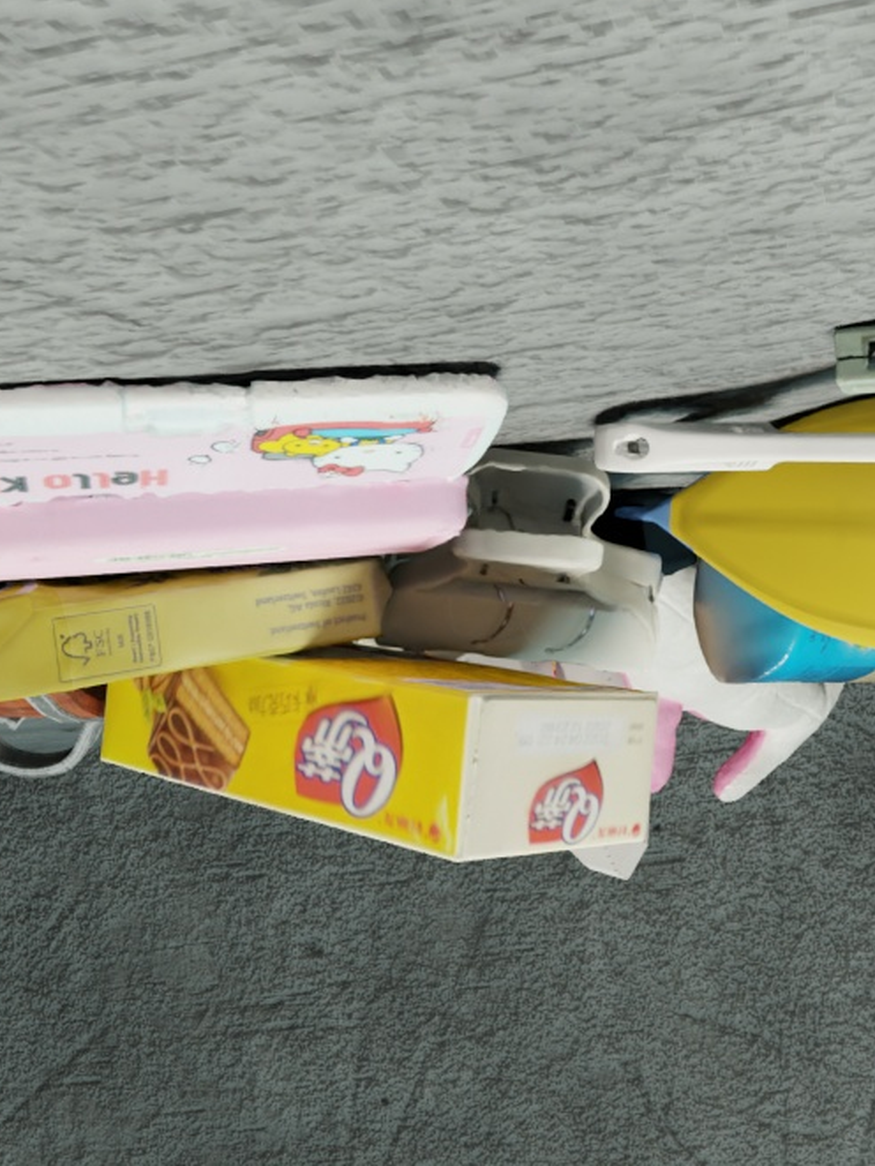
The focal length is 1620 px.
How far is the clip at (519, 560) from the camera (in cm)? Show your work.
Opposite edges: (389, 573), (655, 606)
Physical span ≈ 11.3 cm
Span in the image = √((655 - 389)² + (606 - 573)²) = 268 px
Distance = focal length · physical span / span in the image = 1620 · 11.3 / 268 = 68.3 cm
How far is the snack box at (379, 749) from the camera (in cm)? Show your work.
Opposite edges: (105, 711), (650, 788)
Physical span ≈ 23.0 cm
Span in the image = √((650 - 105)² + (788 - 711)²) = 550 px
Distance = focal length · physical span / span in the image = 1620 · 23.0 / 550 = 67.7 cm
